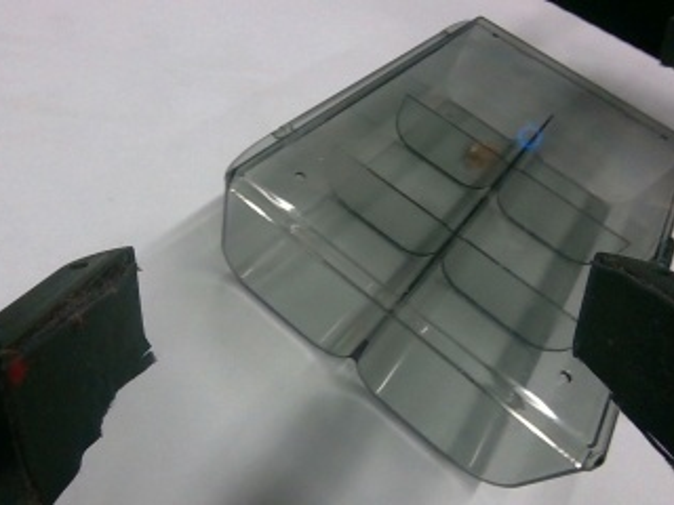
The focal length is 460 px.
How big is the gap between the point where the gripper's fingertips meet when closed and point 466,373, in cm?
3.7

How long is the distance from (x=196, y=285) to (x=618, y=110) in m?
0.211

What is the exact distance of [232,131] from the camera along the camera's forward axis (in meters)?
0.212

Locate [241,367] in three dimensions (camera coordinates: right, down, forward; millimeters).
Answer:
(-32, 38, 149)

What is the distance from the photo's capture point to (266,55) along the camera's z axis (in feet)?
0.836

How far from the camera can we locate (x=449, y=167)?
235mm

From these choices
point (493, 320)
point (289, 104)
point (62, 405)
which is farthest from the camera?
point (289, 104)

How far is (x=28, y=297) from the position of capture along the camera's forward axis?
6.6 centimetres

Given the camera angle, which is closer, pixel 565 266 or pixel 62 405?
pixel 62 405

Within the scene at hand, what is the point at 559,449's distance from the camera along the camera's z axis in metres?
0.115

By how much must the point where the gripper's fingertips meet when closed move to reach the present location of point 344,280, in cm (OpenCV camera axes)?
(-0.2, 0.0, 1.1)

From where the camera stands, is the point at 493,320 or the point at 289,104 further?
the point at 289,104

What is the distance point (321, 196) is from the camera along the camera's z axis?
20.0 centimetres

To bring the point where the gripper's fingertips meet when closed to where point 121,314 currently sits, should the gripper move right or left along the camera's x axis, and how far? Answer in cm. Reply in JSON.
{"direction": "left", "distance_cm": 4.2}

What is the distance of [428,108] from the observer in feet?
0.846

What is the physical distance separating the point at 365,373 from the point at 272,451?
3.8cm

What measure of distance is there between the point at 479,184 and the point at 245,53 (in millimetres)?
145

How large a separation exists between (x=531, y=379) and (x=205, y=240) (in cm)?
13.3

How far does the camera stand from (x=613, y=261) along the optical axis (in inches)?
3.41

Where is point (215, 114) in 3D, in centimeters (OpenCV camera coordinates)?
(-5.8, -6.6, 21.6)

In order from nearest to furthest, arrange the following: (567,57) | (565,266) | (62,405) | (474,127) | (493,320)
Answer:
1. (62,405)
2. (493,320)
3. (565,266)
4. (474,127)
5. (567,57)

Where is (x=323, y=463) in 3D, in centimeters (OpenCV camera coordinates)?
(-0.4, 6.4, 13.8)

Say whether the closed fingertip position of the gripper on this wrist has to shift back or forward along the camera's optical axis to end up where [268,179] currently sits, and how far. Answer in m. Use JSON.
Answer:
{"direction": "forward", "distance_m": 0.032}

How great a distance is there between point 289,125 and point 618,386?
4.66 inches

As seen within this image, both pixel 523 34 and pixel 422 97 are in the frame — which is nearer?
pixel 422 97

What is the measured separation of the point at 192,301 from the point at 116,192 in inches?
2.26

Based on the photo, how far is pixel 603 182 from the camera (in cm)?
24.8
